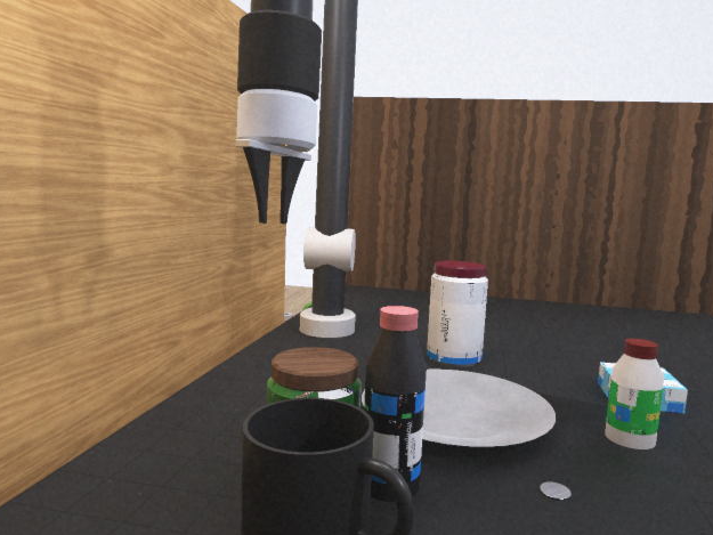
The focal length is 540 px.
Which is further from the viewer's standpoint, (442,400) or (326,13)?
(326,13)

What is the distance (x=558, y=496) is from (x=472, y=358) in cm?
32.4

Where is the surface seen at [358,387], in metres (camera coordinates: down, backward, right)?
(0.097, -0.436, 0.002)

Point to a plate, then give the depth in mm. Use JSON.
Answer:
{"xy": [481, 410], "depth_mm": 595}

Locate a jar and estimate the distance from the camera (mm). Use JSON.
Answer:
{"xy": [456, 313], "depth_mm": 736}

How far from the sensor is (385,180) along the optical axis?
4.261 ft

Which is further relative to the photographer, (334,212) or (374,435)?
(334,212)

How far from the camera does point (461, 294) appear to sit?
28.82 inches

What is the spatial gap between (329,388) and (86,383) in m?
0.46

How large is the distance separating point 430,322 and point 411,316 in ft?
1.20

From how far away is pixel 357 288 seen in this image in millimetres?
1319

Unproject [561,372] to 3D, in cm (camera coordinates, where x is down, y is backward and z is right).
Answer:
(14.9, -74.5, 29.1)

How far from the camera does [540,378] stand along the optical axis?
2.359 feet

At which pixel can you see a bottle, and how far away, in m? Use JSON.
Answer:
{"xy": [635, 396], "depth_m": 0.516}

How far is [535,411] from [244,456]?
35.4cm

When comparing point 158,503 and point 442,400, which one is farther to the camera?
point 442,400

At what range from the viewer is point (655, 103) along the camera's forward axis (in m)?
1.14

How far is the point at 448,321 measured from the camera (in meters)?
0.74

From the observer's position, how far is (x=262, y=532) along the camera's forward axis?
1.087 feet

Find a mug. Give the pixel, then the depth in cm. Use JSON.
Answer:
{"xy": [314, 478], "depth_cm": 31.9}

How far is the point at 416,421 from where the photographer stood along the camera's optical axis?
42.0 cm
